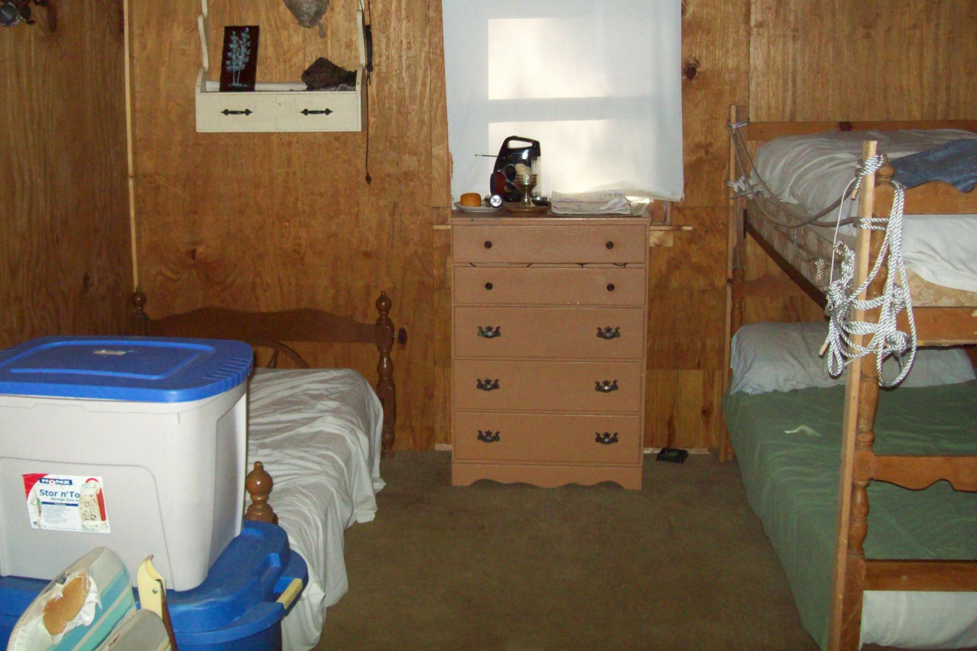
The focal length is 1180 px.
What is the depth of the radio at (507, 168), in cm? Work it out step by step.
Edges: (524, 137), (505, 201)
Physical size ~ 25.0 cm
Size in the image = sqrt((524 - 505)**2 + (201 - 137)**2) = 67 px
Distance = focal length * physical size / size in the image = 1180 * 25.0 / 67 = 440.3 cm
